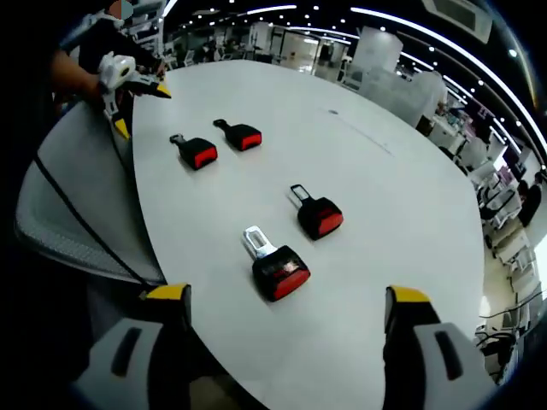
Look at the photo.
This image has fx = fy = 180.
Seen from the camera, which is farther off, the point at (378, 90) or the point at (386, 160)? point at (378, 90)
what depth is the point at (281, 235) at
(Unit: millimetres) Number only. 262
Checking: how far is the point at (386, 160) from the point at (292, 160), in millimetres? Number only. 315
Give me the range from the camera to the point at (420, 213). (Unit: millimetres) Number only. 322
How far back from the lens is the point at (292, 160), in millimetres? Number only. 411
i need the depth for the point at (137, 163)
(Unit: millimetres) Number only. 374
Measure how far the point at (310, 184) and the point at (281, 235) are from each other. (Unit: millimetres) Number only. 136
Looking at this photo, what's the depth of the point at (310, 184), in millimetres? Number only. 350
